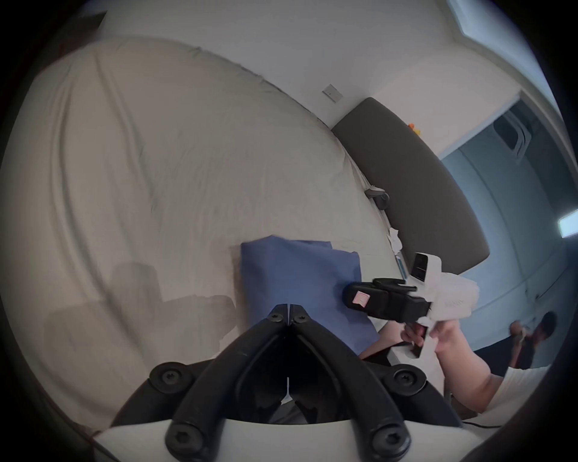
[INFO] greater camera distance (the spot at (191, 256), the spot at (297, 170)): The spot at (297, 170)
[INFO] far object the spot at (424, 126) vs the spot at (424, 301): The spot at (424, 126)
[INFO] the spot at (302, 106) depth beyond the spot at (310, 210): 75.5 cm
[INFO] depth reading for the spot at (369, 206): 75.4 cm
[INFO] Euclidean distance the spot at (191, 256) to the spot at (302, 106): 141.2 cm
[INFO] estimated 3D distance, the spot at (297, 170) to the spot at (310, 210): 12.8 cm
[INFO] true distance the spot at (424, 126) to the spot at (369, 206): 80.5 cm
